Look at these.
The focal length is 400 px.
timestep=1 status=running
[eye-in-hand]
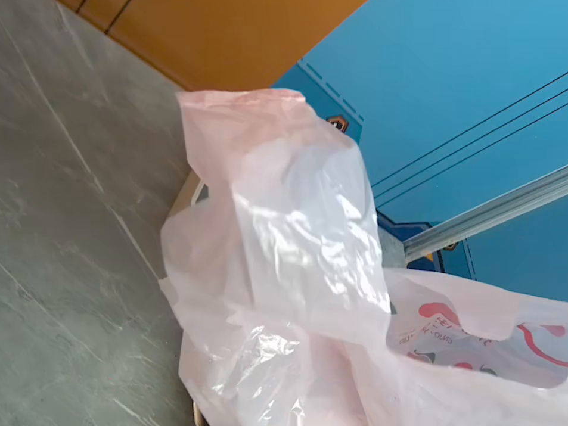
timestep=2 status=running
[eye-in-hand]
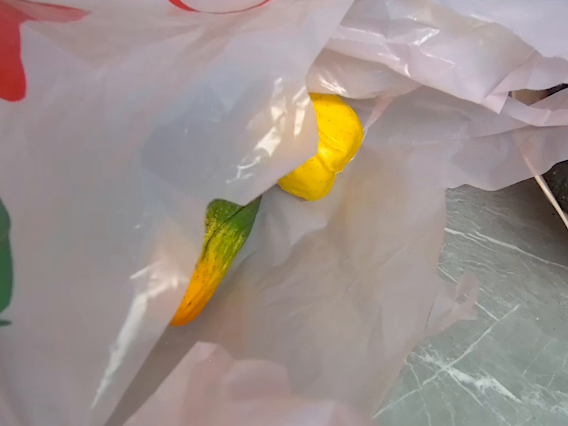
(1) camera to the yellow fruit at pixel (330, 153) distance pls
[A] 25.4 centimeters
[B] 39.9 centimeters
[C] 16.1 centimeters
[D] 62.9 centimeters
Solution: [A]
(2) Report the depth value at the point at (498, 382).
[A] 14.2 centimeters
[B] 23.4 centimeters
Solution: [B]
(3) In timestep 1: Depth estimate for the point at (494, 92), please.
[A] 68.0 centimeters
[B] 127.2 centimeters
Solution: [A]
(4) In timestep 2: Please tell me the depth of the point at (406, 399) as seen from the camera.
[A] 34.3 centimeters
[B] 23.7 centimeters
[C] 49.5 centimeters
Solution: [B]
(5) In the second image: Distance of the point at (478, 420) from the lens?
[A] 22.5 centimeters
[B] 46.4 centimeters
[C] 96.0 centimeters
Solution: [A]
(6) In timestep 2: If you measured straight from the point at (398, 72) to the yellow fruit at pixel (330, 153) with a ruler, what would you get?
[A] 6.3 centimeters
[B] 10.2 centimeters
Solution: [A]
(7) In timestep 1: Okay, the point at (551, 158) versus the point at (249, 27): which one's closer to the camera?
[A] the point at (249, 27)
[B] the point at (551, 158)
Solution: [A]
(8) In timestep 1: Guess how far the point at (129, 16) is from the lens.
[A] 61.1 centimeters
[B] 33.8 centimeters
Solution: [A]
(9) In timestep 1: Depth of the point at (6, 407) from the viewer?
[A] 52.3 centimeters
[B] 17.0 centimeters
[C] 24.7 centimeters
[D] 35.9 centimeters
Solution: [D]
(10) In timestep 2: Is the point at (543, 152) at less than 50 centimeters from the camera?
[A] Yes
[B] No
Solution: [A]
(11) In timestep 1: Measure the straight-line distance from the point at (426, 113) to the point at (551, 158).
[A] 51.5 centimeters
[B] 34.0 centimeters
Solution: [B]
